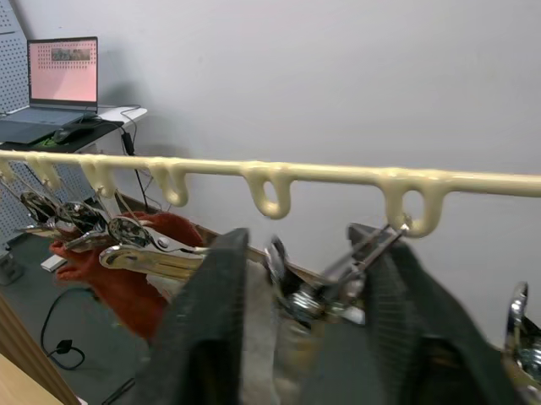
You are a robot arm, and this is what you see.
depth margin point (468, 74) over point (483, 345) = 0.581m
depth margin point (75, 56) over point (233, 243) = 0.973m
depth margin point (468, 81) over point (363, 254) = 0.563m
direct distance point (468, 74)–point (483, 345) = 0.731m
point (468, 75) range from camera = 0.642m
